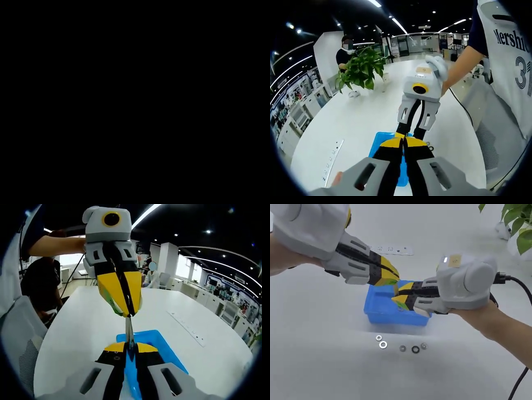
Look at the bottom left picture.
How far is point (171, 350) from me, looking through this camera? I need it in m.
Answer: 0.172 meters.
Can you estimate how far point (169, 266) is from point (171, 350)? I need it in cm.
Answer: 440.7 centimeters.
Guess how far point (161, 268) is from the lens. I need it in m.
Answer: 3.930 meters.
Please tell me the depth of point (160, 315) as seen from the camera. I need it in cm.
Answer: 41.6 centimeters.
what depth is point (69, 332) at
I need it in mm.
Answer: 227 millimeters.
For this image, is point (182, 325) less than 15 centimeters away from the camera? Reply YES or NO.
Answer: NO.
